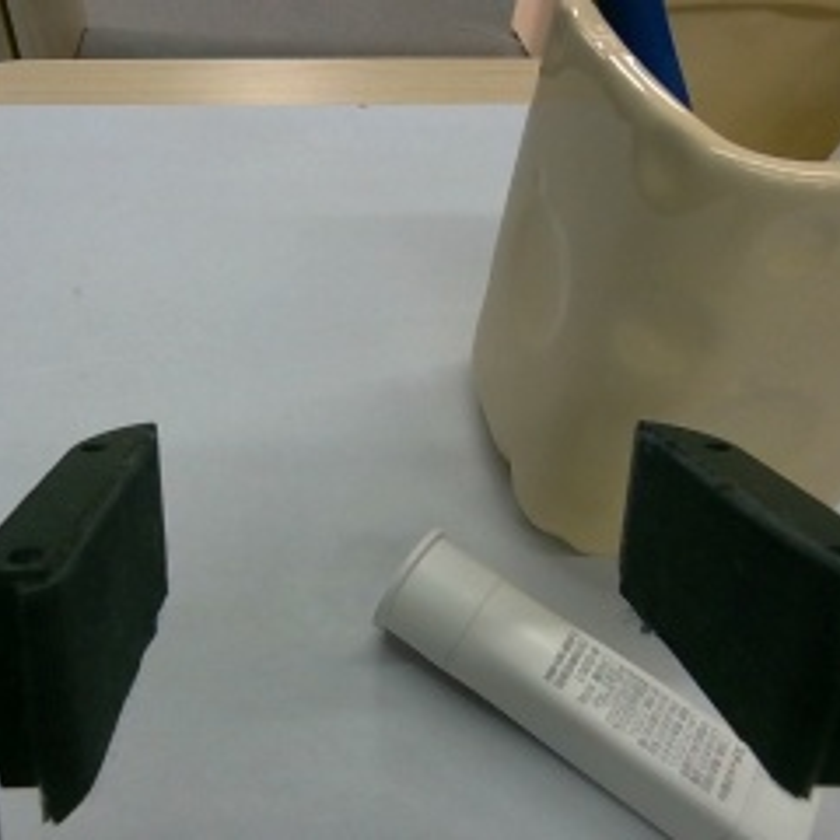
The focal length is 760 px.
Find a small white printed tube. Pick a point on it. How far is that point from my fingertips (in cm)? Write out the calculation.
Where the fingertips would meet: pixel (395, 471), depth ~ 11.4 cm
Small white printed tube: pixel (649, 743), depth ~ 14.5 cm
Ahead = object depth - fingertip depth = 14.5 - 11.4 = 3.1 cm
Right of the fingertips ~ 5.2 cm
Down from the fingertips ~ 5.5 cm
Straight-line distance = sqrt(ahead**2 + right**2 + down**2) = sqrt(3.1**2 + 5.2**2 + 5.5**2) = 8.2 cm
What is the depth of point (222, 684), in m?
0.170
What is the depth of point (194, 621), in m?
0.180
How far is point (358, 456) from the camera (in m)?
0.215
